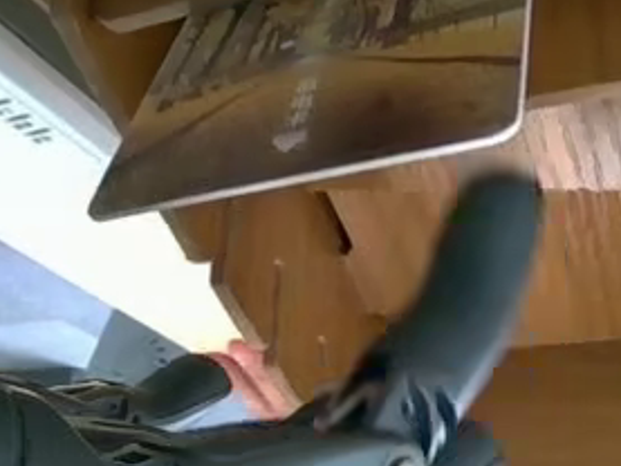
### Farther one, the spot at (158,115) or the spot at (81,142)?
spot at (81,142)

### I'm trying to figure out how much farther back the spot at (584,119) is than the room key located at (332,68). Any idea? In cm, please. Digits only.
5.4

### Which is nearest the camera out of the spot at (323,142) and the spot at (375,258)?
spot at (323,142)

### How much distance separates the camera from the spot at (200,128)? In cm, please. Digits only.
12.0

### how about the spot at (382,144), is it farther than 20 cm from the camera
No.

### The room key located at (332,68) to the spot at (81,142), how far? In cm, please. Digits only.
16.3

